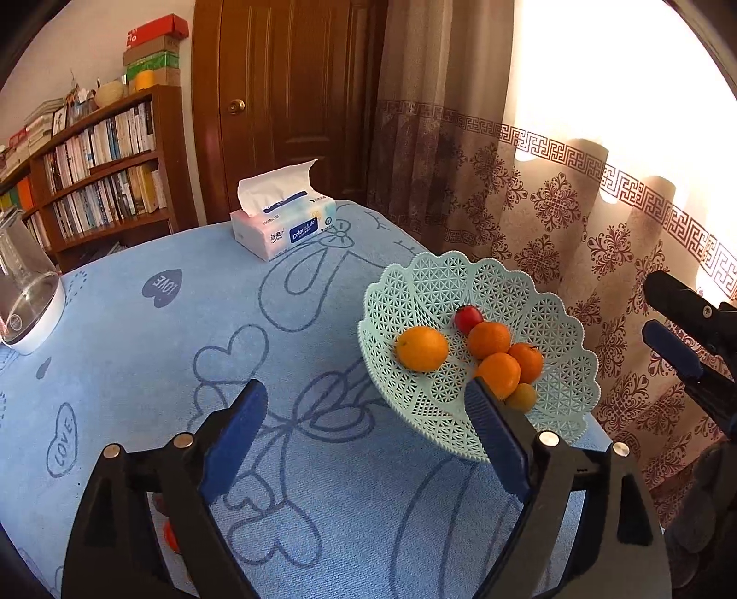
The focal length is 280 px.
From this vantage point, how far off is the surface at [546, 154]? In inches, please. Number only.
17.9
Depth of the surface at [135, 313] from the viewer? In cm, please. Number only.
25.5
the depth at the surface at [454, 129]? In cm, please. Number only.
74.1
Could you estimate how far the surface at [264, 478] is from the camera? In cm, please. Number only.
15.9
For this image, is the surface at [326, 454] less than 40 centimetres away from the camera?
Yep
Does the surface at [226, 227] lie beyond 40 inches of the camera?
Nope
